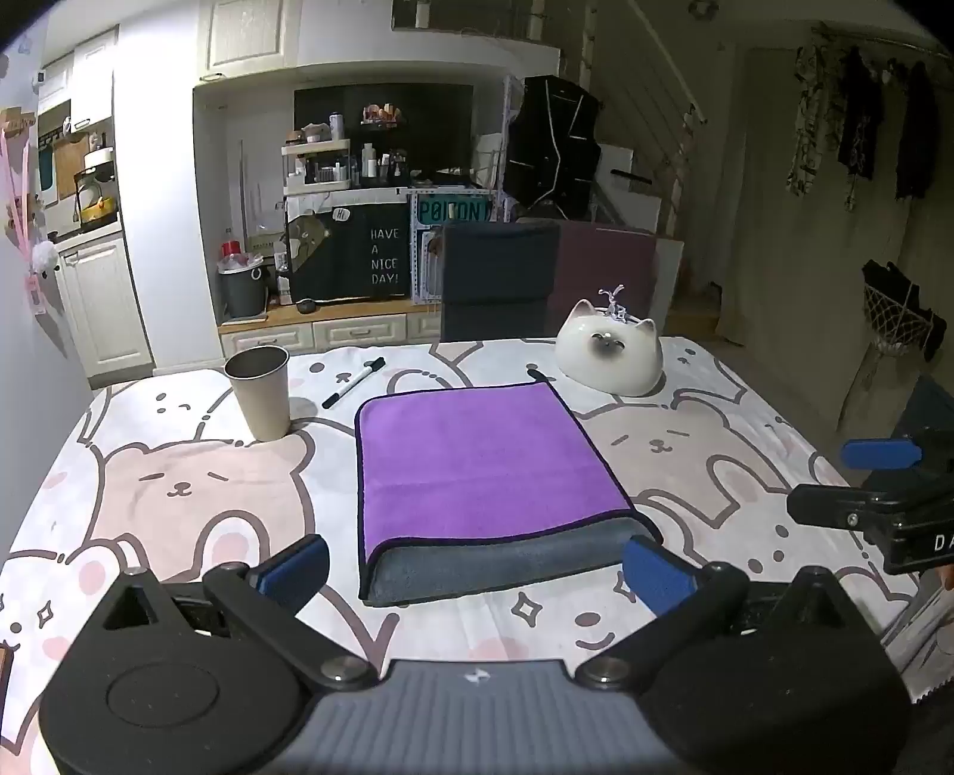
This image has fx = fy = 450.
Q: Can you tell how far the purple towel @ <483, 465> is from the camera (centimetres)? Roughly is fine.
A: It's about 52 cm away.
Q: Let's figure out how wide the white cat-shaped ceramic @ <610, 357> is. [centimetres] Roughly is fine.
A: Roughly 18 cm.
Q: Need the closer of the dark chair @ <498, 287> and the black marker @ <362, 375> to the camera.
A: The black marker is in front.
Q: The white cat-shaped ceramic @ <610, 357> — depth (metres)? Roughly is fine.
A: I'd estimate 0.64 m.
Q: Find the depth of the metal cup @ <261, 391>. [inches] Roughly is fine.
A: 19 in, roughly.
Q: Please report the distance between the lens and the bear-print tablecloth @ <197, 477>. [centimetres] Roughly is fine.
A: Depth: 47 cm.
